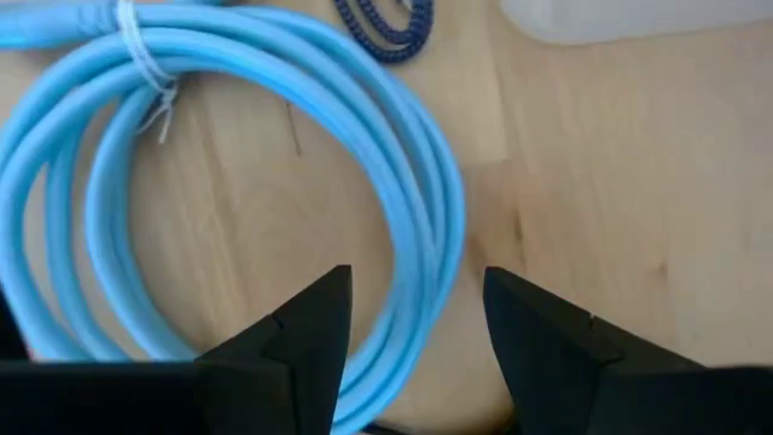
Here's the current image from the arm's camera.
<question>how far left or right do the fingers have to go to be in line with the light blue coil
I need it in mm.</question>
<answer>left: 43</answer>
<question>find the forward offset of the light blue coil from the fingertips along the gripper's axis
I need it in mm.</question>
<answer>23</answer>
